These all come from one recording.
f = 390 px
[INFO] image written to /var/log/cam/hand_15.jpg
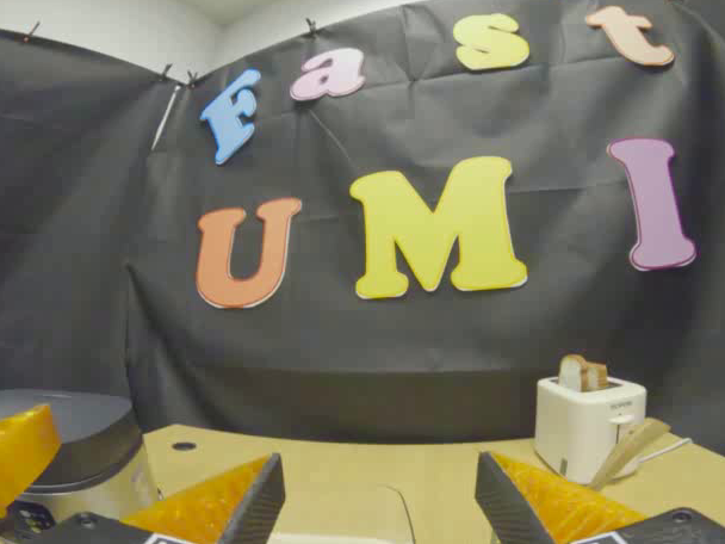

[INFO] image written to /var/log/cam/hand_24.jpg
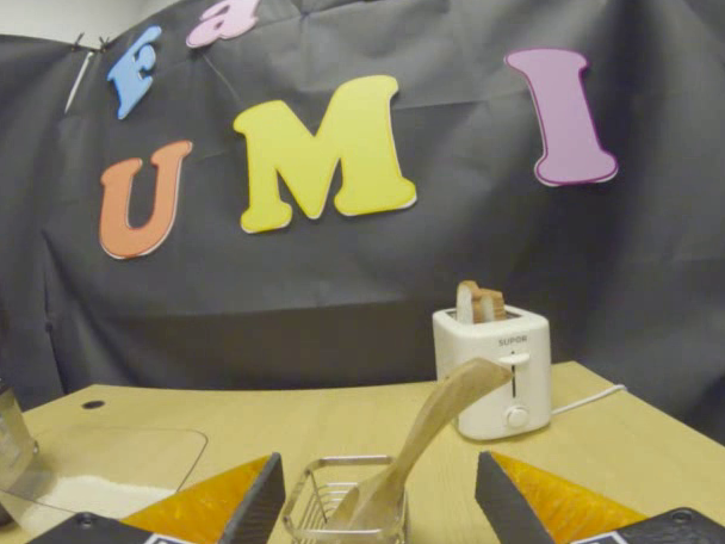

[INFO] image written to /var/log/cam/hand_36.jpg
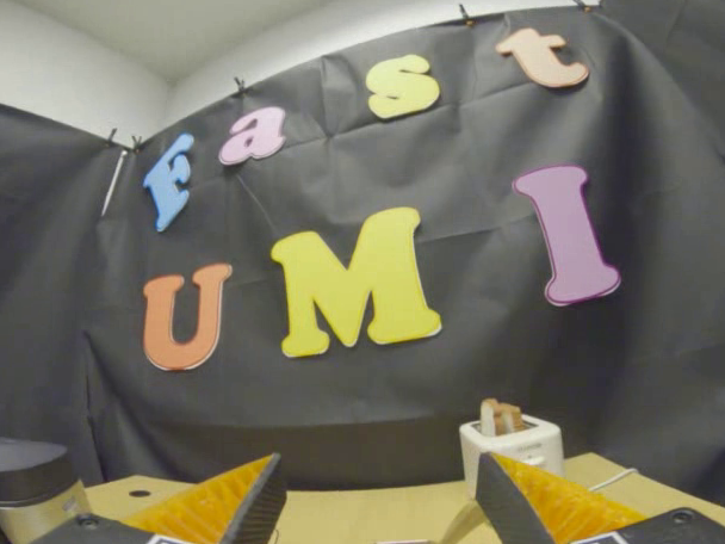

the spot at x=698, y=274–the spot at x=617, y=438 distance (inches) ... 16.1
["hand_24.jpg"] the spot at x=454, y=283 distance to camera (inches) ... 26.8
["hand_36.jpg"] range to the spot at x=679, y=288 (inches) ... 23.2
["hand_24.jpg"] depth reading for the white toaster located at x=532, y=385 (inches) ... 16.6
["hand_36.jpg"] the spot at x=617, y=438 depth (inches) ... 23.0
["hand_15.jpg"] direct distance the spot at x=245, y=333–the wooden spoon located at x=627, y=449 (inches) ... 35.6
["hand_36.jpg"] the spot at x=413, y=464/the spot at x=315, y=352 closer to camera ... spot at x=413, y=464
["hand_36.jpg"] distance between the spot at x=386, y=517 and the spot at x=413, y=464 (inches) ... 6.5
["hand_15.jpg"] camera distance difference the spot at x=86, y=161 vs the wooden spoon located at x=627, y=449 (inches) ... 32.3
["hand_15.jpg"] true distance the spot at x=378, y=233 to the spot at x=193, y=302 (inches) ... 22.9
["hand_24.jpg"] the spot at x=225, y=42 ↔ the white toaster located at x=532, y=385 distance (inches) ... 44.8
